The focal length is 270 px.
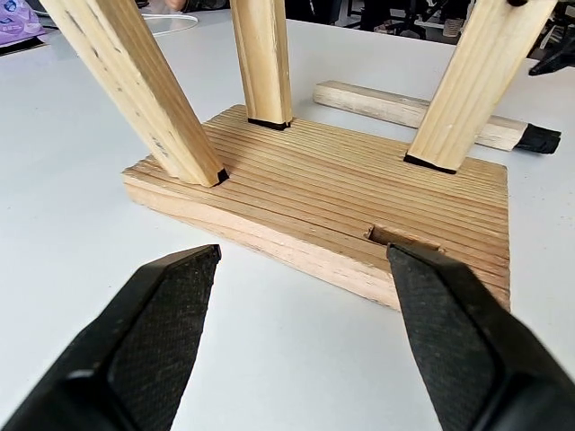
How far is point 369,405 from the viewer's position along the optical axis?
117mm

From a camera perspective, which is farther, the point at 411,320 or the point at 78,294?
the point at 78,294

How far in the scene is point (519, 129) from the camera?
0.822 ft

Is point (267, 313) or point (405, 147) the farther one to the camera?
point (405, 147)

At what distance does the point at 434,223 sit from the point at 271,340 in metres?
0.116

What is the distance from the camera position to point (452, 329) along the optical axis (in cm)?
6.1

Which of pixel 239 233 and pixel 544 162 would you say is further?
pixel 544 162

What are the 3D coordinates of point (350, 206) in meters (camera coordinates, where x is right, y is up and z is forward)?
(0.036, 0.017, 0.173)

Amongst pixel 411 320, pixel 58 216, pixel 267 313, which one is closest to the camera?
pixel 411 320

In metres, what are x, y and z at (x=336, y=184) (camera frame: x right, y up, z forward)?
(0.029, 0.033, 0.189)

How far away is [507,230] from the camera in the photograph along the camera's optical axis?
0.532ft

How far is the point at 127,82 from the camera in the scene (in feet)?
0.487

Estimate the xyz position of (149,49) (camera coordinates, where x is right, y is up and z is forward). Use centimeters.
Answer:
(-7.7, 9.7, 14.4)

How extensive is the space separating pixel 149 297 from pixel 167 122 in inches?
5.16

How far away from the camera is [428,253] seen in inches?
3.16

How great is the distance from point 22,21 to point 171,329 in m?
0.807

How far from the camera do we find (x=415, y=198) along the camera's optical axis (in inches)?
7.09

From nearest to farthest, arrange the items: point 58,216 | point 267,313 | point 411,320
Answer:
1. point 411,320
2. point 267,313
3. point 58,216

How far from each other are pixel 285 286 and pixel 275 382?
5.0cm

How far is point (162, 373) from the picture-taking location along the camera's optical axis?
63 mm

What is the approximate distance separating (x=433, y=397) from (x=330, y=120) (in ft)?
0.967

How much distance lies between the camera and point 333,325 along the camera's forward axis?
5.62 inches

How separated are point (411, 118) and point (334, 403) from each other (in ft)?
0.934
